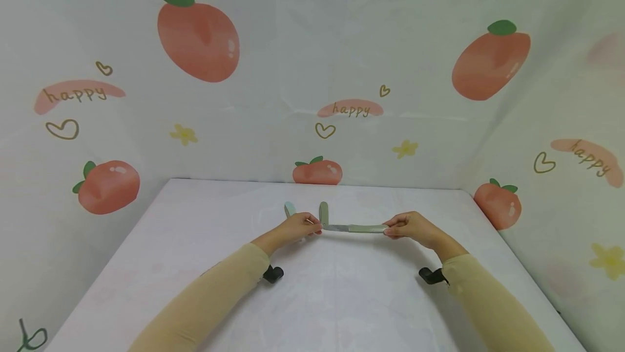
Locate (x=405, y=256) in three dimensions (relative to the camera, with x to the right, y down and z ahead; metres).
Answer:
(0.224, 0.223, 0.568)

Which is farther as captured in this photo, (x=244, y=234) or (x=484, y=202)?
(x=484, y=202)

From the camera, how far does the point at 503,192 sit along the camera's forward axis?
0.647 meters

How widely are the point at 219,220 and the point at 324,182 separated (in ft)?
1.104

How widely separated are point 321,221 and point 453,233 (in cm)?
37.1

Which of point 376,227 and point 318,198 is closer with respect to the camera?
point 376,227

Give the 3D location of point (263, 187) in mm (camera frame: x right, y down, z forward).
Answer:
(-167, 43, 730)

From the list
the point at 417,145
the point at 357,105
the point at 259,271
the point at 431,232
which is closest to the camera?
the point at 259,271

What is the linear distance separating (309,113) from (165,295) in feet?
1.766

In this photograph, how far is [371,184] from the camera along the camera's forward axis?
29.36 inches

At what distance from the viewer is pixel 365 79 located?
20.05 inches

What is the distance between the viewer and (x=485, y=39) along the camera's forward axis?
1.501ft

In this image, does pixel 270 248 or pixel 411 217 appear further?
pixel 411 217

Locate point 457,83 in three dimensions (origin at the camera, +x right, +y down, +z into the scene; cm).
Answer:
(32.9, -23.7, 52.8)

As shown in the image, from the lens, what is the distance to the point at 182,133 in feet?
2.019

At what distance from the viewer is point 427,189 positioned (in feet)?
2.515

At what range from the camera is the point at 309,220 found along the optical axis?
579 mm

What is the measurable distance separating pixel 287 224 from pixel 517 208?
0.615 metres

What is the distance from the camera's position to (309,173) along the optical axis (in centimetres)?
71.9

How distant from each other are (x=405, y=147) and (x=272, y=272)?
49.8cm

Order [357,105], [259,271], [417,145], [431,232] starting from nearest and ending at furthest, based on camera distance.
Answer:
[259,271]
[431,232]
[357,105]
[417,145]

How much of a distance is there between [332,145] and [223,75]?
32.3 cm

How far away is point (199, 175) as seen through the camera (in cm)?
72.9
